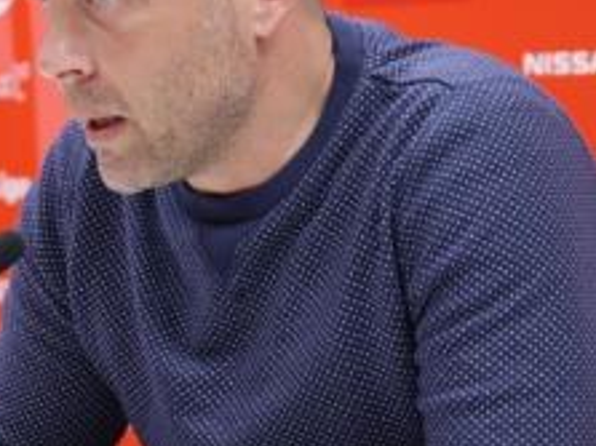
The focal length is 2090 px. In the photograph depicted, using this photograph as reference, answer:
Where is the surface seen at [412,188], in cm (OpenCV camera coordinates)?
(9, -3, 174)

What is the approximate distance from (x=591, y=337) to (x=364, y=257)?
0.71ft

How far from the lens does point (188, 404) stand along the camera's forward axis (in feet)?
6.06

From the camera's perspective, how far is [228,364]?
183 centimetres

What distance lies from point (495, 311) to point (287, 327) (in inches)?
9.1

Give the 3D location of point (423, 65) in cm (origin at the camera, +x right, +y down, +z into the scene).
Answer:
(11, -14, 187)

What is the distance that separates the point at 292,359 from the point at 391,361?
0.09 metres

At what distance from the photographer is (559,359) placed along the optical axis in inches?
63.8

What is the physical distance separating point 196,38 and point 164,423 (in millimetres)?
359

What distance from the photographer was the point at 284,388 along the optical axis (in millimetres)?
1783

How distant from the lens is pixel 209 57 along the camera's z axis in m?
1.79

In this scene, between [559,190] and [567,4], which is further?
[567,4]

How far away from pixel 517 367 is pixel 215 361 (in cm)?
33

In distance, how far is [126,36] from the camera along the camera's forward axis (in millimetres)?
1759

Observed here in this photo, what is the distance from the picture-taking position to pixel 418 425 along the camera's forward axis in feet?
5.80

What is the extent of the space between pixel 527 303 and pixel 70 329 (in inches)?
21.0

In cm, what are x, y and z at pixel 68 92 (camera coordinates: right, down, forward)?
(-20, -11, 180)

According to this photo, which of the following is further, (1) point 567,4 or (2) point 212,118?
(1) point 567,4

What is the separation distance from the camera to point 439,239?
1.70m

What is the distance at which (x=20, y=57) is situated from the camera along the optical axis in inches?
186
